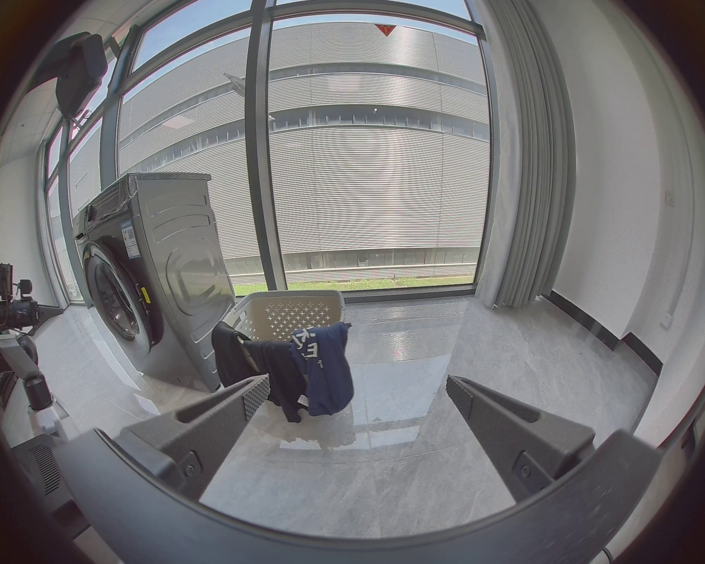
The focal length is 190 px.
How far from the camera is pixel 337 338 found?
459mm

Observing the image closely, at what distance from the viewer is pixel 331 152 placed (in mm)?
965

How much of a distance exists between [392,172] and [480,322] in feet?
3.423

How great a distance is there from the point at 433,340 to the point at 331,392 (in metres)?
0.639

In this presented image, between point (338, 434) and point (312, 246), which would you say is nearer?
point (338, 434)

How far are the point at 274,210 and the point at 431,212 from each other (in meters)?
0.991

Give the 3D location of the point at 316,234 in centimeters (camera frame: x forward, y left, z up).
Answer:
(116.7, 22.9, 30.1)

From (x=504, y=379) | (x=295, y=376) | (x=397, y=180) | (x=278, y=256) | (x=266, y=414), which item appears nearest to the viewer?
(x=295, y=376)

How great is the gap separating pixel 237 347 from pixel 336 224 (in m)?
0.900

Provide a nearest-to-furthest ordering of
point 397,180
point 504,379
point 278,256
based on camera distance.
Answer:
point 504,379 < point 397,180 < point 278,256

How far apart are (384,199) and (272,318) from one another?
0.909m

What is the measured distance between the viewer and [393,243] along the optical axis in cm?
122.2

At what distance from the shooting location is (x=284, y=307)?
28.23 inches

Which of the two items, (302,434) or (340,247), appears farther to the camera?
(340,247)

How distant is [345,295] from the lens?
1.288 meters

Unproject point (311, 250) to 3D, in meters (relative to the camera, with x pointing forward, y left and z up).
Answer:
(1.210, 0.264, 0.205)

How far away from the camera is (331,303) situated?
0.699 meters

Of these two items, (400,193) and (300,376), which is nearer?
(300,376)

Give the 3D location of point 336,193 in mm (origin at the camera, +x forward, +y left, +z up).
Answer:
(1070, 97, 524)

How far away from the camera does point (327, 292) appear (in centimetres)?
69.1

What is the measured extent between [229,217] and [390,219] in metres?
1.030

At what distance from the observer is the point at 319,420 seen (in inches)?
22.19

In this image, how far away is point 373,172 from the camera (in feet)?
3.374
